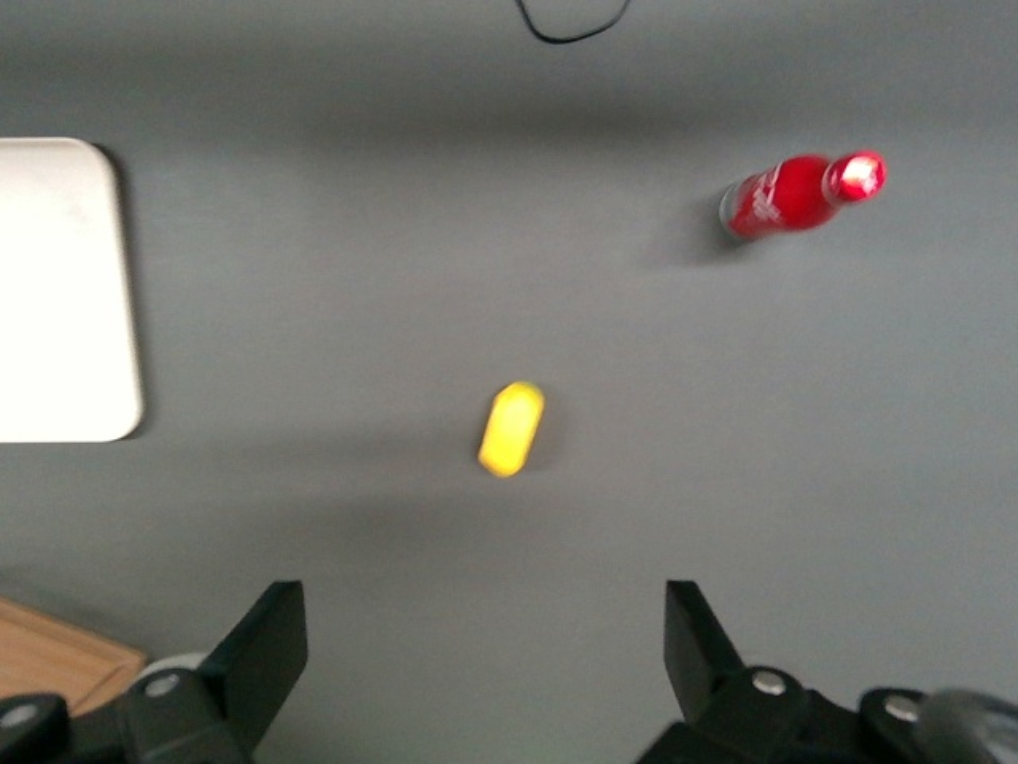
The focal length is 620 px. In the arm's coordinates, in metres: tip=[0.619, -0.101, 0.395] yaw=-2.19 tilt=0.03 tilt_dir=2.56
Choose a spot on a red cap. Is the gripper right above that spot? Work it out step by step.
Red cap: pixel (853, 179)
Where the gripper would land: (506, 373)
Gap right in the image ≈ 0.198 m
Gap up in the image ≈ 0.132 m
Image right, in the arm's axes = (cos(yaw), sin(yaw)) = (cos(-2.19), sin(-2.19)) = (-0.580, -0.814)
Image up, in the arm's axes = (-sin(yaw), cos(yaw)) = (0.814, -0.580)
Move = gap right × image right + gap up × image up = 0.198 × (-0.580, -0.814) + 0.132 × (0.814, -0.580) = (-0.007, -0.238) m
Target = tip + move = (0.619, -0.101) + (-0.007, -0.238) = (0.612, -0.339) m
Distance to move = √((-0.007)² + (-0.238)²) = 0.238 m
Lined up (within 0.02 m)? 0.238 ≥ 0.02, so no
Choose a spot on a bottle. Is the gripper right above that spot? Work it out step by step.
Bottle: pixel (792, 198)
Where the gripper would land: (506, 373)
Gap right in the image ≈ 0.187 m
Gap up in the image ≈ 0.128 m
Image right, in the arm's axes = (cos(yaw), sin(yaw)) = (cos(-2.19), sin(-2.19)) = (-0.580, -0.814)
Image up, in the arm's axes = (-sin(yaw), cos(yaw)) = (0.814, -0.580)
Move = gap right × image right + gap up × image up = 0.187 × (-0.580, -0.814) + 0.128 × (0.814, -0.580) = (-0.004, -0.226) m
Target = tip + move = (0.619, -0.101) + (-0.004, -0.226) = (0.615, -0.327) m
Distance to move = √((-0.004)² + (-0.226)²) = 0.226 m
Lined up (within 0.02 m)? 0.226 ≥ 0.02, so no
